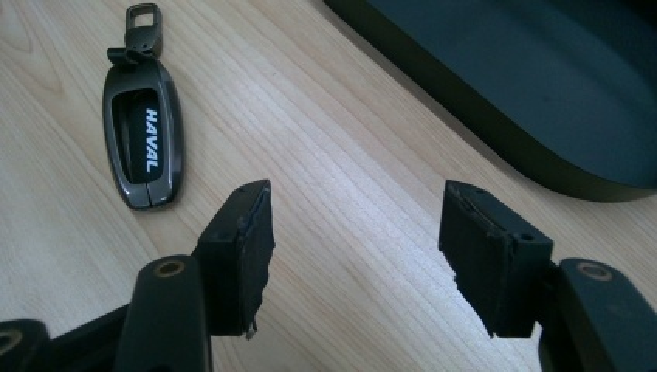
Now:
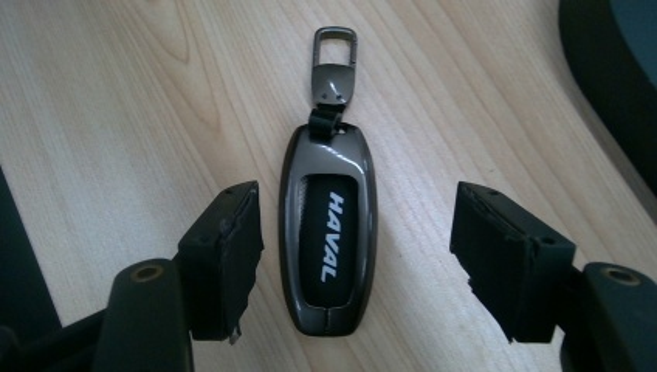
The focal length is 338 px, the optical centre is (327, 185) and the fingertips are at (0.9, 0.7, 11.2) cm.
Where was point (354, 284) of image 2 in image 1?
[168, 166]
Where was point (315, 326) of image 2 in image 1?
[141, 199]
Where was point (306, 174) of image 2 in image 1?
[116, 94]
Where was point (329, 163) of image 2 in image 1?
[133, 84]
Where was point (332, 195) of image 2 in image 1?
[148, 111]
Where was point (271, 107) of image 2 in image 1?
[101, 67]
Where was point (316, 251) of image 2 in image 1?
[140, 151]
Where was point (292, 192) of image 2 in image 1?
[109, 110]
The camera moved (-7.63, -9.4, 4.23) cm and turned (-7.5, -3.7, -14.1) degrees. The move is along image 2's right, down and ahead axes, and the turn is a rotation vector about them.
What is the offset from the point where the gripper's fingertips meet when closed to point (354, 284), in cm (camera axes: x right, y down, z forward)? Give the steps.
Match in image 1: (168, 166)
Lens distortion: small
Without the rotation = (168, 166) rotated by (7.5, 3.7, 14.1) degrees = (205, 87)
Parallax in y = 87 - 284 = -197 px
Pixels from centre = 87 - 185 = -98 px
Depth = (focal length * move down - pixels from centre * move ahead) / parallax = (338 * (-9.4) - (-98) * 4.23) / (-197) = (-3177.2 - (-414.54)) / (-197) = -2762.66 / (-197) = 14.0 cm
Right of the camera = (x - centre x) * depth / focal length = (354 - 327) * 14.0 / 338 = 1.1 cm
Down from the camera = (y - centre y) * depth / focal length = (284 - 185) * 14.0 / 338 = 4.1 cm
From the fingertips = (right, down, depth) - fingertips = (1.1, 4.1, 14.0) - (0.9, 0.7, 11.2) = (0.2, 3.4, 2.8) cm
Is that point where the fingertips would close? no
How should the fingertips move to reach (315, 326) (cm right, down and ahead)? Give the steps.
Match in image 1: (141, 199)
Lens distortion: small
Without the rotation = (141, 199) rotated by (7.5, 3.7, 14.1) degrees = (174, 113)
Parallax in y = 113 - 326 = -213 px
Pixels from centre = 113 - 185 = -72 px
Depth = (focal length * move down - pixels from centre * move ahead) / parallax = (338 * (-9.4) - (-72) * 4.23) / (-213) = (-3177.2 - (-304.56)) / (-213) = -2872.64 / (-213) = 13.5 cm
Right of the camera = (x - centre x) * depth / focal length = (315 - 327) * 13.5 / 338 = -0.5 cm
Down from the camera = (y - centre y) * depth / focal length = (326 - 185) * 13.5 / 338 = 5.6 cm
From the fingertips = (right, down, depth) - fingertips = (-0.5, 5.6, 13.5) - (0.9, 0.7, 11.2) = (-1.4, 4.9, 2.3) cm
Is that point where the fingertips would close? no
